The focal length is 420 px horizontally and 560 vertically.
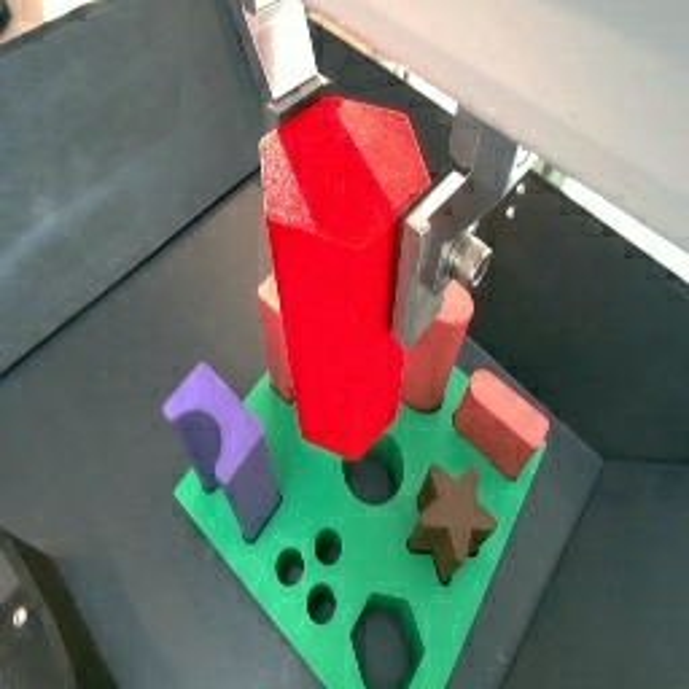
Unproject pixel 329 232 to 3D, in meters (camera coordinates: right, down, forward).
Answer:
(-0.002, -0.021, 0.108)

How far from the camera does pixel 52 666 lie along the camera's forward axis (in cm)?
32.8

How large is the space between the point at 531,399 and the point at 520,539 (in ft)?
0.381

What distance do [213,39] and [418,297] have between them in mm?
545

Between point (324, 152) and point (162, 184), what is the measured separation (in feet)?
1.508

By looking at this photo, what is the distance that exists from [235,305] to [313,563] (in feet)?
0.820

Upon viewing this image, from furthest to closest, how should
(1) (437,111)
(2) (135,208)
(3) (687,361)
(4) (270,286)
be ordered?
(2) (135,208) > (1) (437,111) > (3) (687,361) > (4) (270,286)

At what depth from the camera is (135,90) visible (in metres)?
0.499

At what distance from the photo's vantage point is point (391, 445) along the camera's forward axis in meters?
0.376

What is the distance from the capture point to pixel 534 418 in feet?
1.057

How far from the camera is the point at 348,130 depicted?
0.130 m

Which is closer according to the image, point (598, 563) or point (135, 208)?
point (598, 563)

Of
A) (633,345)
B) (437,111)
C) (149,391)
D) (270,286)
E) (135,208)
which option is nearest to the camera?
(270,286)

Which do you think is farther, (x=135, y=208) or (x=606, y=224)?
(x=135, y=208)

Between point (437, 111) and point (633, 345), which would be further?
point (437, 111)

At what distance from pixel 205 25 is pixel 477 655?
1.996 feet

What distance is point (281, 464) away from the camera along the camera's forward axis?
0.356 m

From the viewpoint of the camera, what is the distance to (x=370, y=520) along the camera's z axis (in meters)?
0.338

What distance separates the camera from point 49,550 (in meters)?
0.370

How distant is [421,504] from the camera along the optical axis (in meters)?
0.337

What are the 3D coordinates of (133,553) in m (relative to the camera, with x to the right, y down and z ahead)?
(-0.181, 0.140, 0.371)

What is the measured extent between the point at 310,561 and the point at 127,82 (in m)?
0.459

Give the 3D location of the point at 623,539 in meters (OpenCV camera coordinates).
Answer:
(0.240, 0.123, 0.348)
